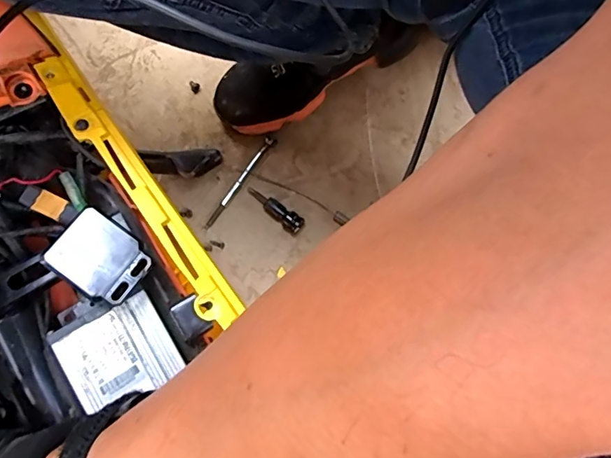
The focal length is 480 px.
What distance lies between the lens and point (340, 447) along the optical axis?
0.102m

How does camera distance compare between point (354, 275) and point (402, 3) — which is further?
point (402, 3)

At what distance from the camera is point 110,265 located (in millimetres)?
306

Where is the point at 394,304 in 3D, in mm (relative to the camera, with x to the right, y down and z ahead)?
(16, 13, 92)

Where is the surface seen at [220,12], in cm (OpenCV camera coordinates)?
(-6.5, -16.4, 34.4)

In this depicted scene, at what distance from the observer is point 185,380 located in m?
0.162

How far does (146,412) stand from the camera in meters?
0.168

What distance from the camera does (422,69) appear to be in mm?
640

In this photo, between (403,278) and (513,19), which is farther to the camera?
(513,19)

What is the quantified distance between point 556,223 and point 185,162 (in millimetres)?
518

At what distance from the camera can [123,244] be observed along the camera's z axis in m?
0.310

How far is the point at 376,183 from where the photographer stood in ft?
1.959

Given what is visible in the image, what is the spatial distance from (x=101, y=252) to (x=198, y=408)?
0.654 feet

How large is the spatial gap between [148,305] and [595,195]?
306 mm

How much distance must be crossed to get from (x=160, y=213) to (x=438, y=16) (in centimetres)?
25.3

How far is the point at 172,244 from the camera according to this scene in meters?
0.342

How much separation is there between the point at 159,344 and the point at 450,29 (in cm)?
31.3

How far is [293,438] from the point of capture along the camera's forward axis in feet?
0.361

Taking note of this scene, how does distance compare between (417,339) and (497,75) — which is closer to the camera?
(417,339)

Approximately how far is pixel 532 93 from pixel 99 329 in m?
0.300

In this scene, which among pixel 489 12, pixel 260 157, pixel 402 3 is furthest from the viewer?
pixel 260 157

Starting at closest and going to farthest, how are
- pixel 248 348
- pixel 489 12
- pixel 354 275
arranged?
pixel 354 275 < pixel 248 348 < pixel 489 12

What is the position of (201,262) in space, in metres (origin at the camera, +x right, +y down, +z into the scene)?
(-0.075, 0.023, 0.346)
